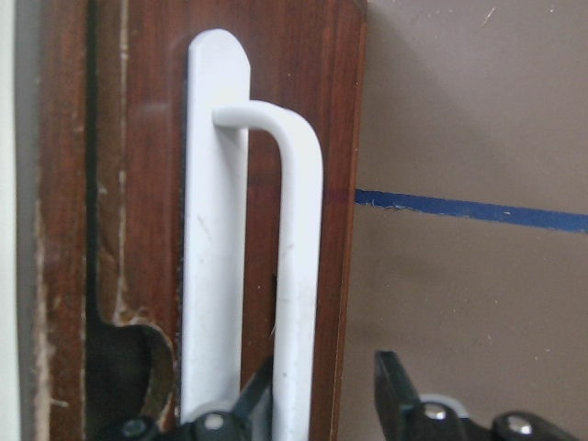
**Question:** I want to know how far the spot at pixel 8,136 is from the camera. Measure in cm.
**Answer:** 9.4

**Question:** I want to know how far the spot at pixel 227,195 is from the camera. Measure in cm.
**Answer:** 16.0

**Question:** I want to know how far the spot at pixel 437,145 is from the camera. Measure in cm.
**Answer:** 25.7

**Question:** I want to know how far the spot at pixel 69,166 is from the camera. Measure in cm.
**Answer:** 10.2

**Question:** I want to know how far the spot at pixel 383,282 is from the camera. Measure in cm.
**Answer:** 27.7

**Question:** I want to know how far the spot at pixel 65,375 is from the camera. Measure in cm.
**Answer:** 10.7

